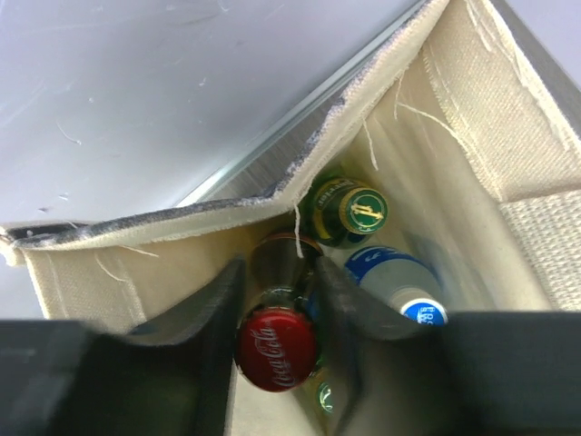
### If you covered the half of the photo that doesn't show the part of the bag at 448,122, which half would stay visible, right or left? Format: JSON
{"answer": "right"}

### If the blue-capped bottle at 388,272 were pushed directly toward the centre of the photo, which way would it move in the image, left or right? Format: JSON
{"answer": "left"}

